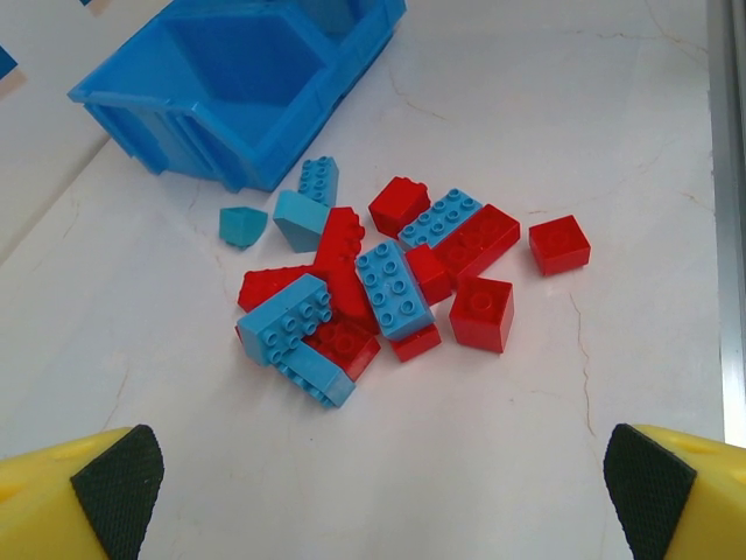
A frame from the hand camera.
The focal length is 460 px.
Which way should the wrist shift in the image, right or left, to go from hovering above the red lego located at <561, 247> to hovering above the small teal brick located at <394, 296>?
left
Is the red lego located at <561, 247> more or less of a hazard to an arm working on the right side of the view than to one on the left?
more
